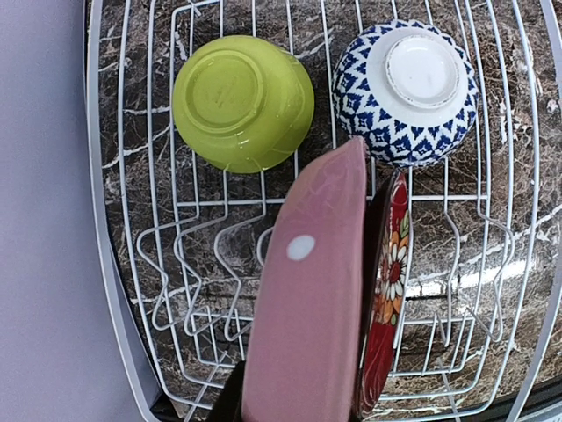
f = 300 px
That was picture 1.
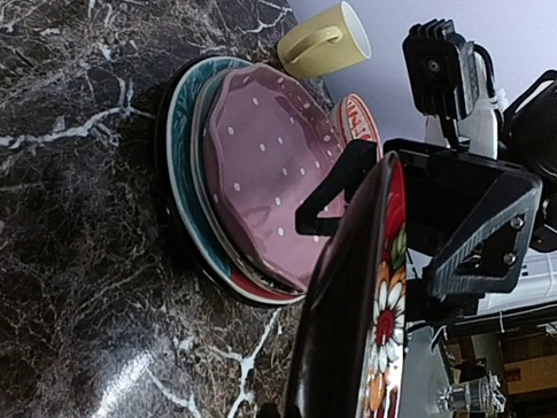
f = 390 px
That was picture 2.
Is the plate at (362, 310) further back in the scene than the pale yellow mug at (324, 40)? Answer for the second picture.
No
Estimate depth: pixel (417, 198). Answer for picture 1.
The depth is 24.0 centimetres.
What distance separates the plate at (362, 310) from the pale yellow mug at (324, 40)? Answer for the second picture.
41.0 centimetres
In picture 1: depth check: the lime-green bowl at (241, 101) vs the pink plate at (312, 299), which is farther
The lime-green bowl is the more distant one.
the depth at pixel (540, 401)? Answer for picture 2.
I'd estimate 408.1 centimetres.
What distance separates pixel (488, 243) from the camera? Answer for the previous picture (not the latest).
Somewhere near 23.1 centimetres.
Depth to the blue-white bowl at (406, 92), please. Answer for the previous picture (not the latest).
I'd estimate 15.8 centimetres.
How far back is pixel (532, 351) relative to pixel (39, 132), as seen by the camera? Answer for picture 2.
Around 465.6 centimetres deeper.
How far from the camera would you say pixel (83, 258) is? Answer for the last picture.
About 21.2 centimetres from the camera.
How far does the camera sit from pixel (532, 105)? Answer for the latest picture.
Close to 23.4 centimetres.
